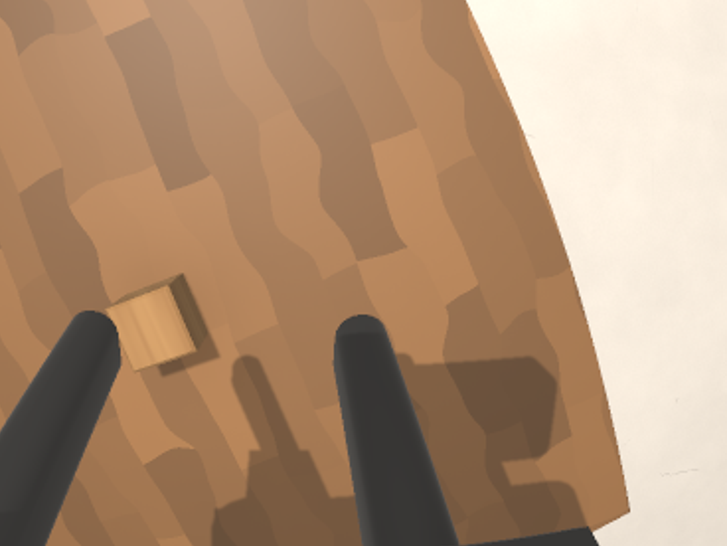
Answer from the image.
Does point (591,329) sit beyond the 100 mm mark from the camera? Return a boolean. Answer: true
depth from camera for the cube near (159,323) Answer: 187 mm
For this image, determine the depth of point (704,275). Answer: 229 mm
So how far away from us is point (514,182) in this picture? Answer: 214 mm
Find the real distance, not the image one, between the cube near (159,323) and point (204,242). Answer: 36 mm
